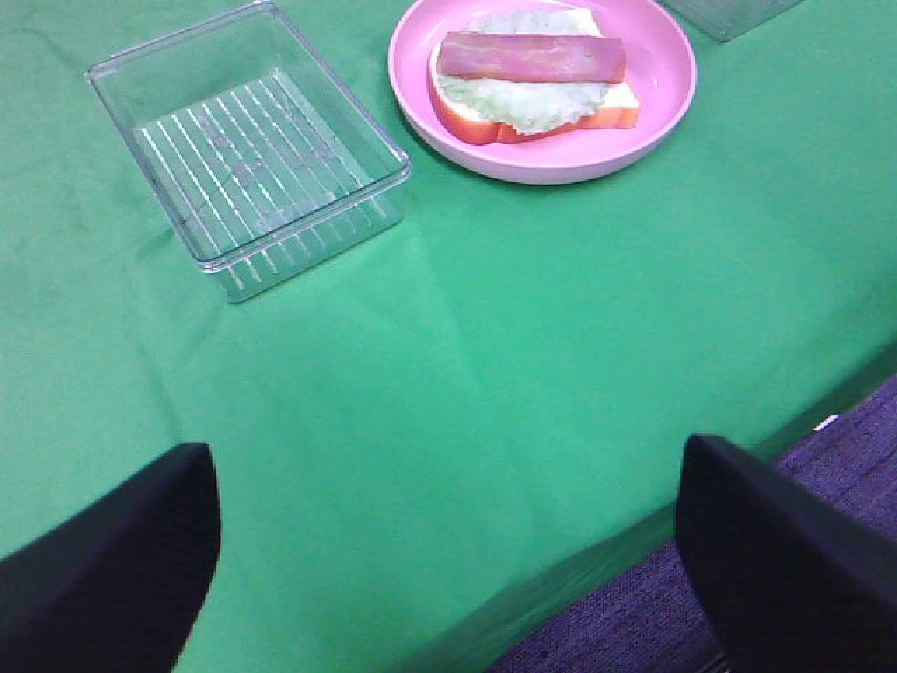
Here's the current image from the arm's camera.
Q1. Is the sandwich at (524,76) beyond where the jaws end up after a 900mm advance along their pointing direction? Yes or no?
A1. No

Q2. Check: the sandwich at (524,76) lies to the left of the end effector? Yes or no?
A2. No

